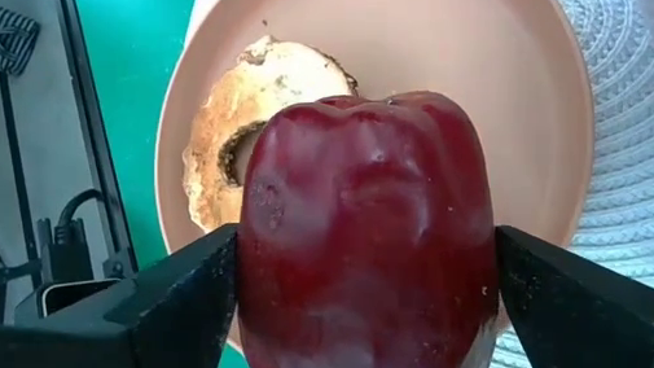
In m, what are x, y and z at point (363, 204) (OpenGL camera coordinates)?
(0.007, -0.004, -0.082)

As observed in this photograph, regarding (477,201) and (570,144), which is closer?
(477,201)

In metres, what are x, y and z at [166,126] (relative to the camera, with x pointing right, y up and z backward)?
(-0.085, 0.030, -0.218)

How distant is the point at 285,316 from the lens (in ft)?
0.288

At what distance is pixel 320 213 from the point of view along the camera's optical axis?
3.31 inches

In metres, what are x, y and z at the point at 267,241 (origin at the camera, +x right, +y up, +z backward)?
(-0.013, -0.012, -0.090)

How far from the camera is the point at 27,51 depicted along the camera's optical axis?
2033 mm

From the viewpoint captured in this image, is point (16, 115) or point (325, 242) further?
point (16, 115)

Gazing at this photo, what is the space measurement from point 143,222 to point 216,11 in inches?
5.13

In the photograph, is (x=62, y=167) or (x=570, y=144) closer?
(x=570, y=144)

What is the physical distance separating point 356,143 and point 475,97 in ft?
0.316

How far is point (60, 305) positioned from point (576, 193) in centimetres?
22.8

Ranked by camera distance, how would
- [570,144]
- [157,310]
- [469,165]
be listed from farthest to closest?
[570,144] → [469,165] → [157,310]

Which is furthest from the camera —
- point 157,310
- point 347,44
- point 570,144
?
point 347,44

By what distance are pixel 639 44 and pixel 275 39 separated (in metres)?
0.144

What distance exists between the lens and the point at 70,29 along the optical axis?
0.317 m

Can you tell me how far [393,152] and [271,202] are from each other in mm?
28

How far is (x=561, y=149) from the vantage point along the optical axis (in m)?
0.141

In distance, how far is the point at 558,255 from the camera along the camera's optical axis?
85 millimetres

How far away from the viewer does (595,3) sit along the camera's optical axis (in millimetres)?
147

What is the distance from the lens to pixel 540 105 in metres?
0.147

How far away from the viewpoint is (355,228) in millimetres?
82

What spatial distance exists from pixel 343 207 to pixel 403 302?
0.071 ft
